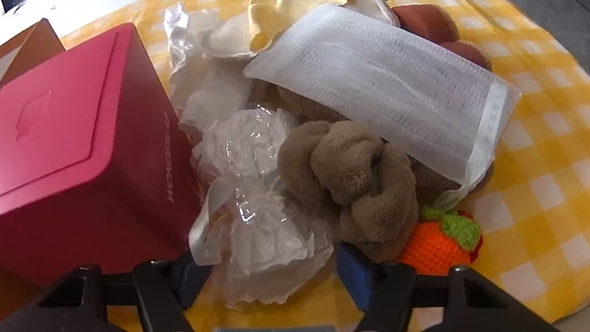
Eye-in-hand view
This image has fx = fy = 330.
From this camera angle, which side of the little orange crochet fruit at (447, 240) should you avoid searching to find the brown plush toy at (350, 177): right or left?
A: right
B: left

A: right

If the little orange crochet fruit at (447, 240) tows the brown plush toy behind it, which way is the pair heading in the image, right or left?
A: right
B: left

A: right

